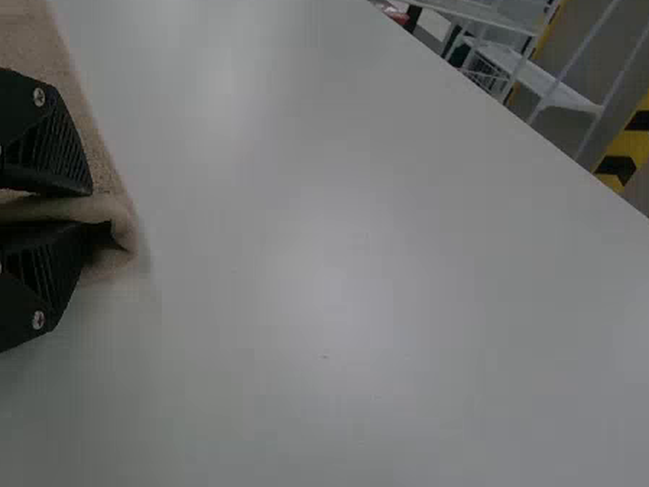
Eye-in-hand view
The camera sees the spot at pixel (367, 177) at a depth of 319 millimetres.
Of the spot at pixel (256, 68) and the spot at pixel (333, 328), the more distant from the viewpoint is the spot at pixel (256, 68).
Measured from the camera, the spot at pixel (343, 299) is 230 millimetres away.
